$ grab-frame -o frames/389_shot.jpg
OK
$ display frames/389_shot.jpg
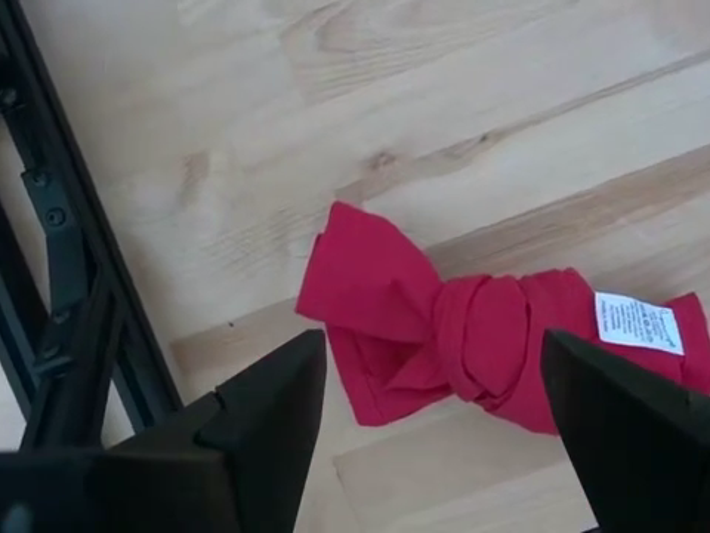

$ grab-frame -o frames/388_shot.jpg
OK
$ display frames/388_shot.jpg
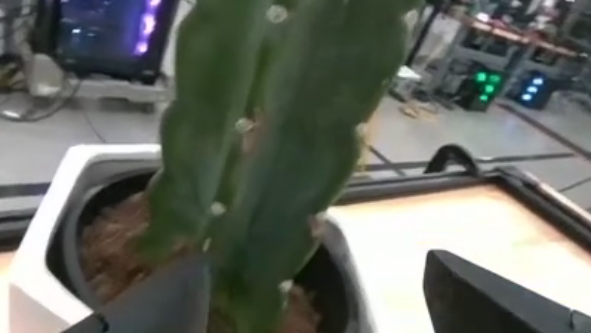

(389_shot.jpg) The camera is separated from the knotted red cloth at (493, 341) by 22 cm.
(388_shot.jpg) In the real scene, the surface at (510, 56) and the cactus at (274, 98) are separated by 535 cm, point to point.
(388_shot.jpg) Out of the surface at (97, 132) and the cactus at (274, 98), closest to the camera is the cactus at (274, 98).
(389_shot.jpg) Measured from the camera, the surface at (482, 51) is 25 cm away.
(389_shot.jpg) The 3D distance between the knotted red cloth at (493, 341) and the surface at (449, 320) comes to 2 cm.
